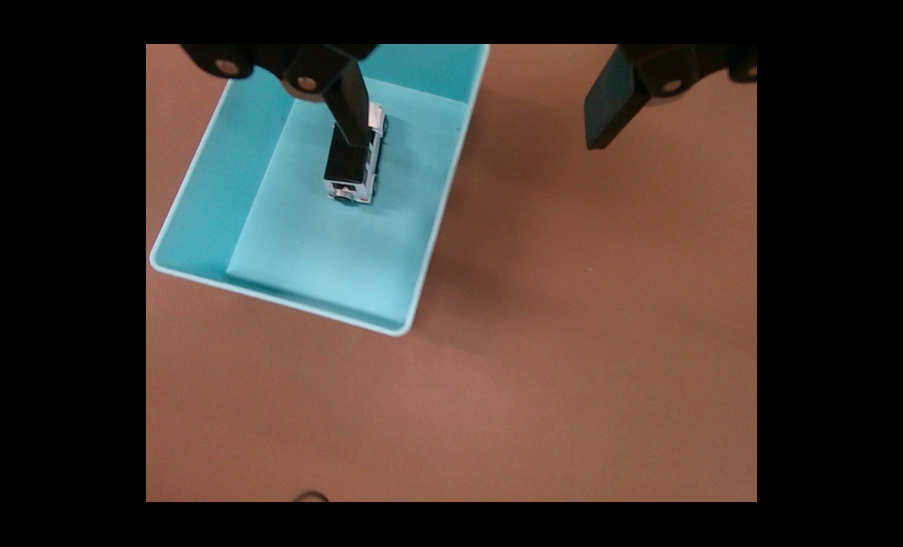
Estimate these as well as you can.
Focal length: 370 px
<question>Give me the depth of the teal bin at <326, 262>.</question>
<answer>around 430 mm</answer>
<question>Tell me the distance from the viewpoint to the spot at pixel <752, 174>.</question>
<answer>around 475 mm</answer>
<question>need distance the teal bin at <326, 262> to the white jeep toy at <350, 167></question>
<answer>around 114 mm</answer>
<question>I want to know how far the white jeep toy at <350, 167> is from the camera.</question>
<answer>around 389 mm</answer>
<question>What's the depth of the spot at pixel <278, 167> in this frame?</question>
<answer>around 452 mm</answer>
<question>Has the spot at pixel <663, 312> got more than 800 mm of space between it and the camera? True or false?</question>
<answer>false</answer>
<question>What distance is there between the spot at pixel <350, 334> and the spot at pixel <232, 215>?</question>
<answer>around 189 mm</answer>
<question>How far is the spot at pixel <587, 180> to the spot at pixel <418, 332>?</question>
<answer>around 282 mm</answer>
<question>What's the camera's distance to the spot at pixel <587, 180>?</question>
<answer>around 465 mm</answer>
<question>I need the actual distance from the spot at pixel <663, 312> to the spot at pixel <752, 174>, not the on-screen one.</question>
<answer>around 227 mm</answer>
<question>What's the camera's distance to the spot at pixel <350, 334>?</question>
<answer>around 417 mm</answer>
